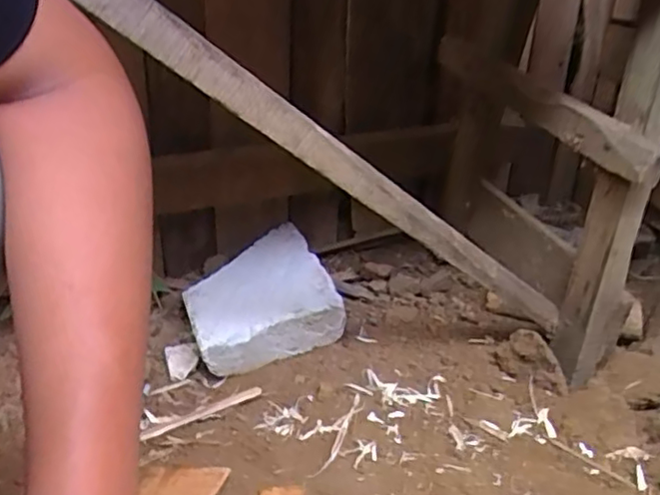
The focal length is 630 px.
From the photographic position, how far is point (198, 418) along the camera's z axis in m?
0.74

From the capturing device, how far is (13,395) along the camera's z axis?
0.80 meters

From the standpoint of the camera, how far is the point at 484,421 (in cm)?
73.0

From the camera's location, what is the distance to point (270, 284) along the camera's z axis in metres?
0.90

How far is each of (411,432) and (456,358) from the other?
162mm

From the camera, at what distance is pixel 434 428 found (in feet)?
2.39

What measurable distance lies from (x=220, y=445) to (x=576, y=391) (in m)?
0.43

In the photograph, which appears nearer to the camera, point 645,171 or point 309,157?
point 309,157

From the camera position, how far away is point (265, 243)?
0.97 metres

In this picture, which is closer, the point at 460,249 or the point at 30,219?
the point at 30,219

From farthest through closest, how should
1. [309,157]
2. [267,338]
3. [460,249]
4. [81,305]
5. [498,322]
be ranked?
1. [498,322]
2. [267,338]
3. [460,249]
4. [309,157]
5. [81,305]

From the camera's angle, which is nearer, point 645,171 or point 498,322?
point 645,171

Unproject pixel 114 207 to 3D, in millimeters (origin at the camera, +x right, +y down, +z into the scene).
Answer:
(-104, -19, 306)

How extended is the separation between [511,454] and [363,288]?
0.38 metres

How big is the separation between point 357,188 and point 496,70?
0.35 meters

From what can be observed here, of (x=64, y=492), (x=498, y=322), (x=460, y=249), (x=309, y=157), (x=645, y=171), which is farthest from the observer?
(x=498, y=322)

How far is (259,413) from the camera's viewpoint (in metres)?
0.75

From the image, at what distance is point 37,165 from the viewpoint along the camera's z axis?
0.30m

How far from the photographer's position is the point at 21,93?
0.30 metres

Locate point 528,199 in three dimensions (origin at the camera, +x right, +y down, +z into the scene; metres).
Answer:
(0.363, -0.088, 1.134)

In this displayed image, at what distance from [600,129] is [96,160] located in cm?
54.3

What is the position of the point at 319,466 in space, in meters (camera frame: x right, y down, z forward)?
(-0.011, 0.230, 0.661)

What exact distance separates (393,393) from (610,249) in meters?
0.31
